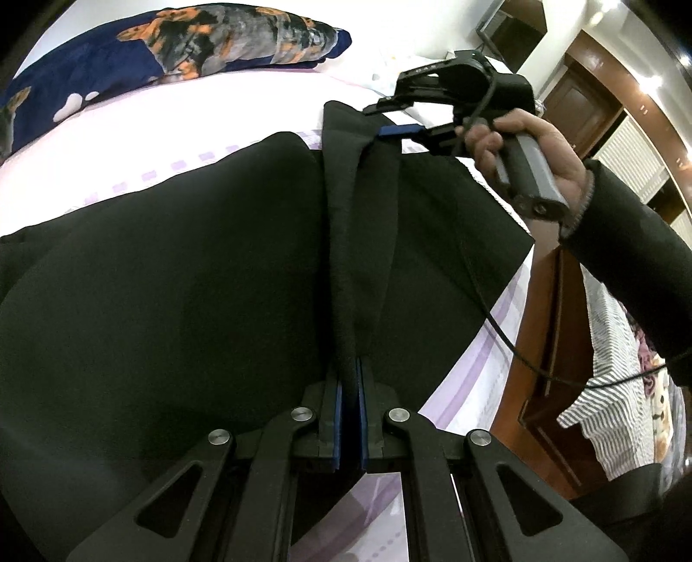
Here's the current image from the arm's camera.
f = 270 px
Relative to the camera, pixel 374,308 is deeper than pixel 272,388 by three centimetres.
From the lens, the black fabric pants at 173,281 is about eleven centimetres away.
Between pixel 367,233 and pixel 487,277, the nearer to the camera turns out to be pixel 367,233.
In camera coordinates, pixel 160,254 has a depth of eleven centimetres.
